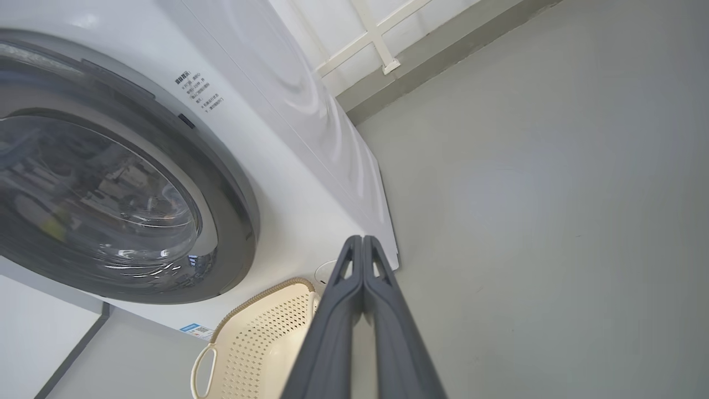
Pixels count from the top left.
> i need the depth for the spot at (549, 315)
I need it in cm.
34.5 centimetres
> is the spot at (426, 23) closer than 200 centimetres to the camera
yes
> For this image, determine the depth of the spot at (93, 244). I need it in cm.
44.8 centimetres
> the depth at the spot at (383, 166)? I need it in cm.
76.8 centimetres
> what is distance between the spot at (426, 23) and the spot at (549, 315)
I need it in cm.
101.3 centimetres
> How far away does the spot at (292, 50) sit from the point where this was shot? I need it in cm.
51.4 centimetres
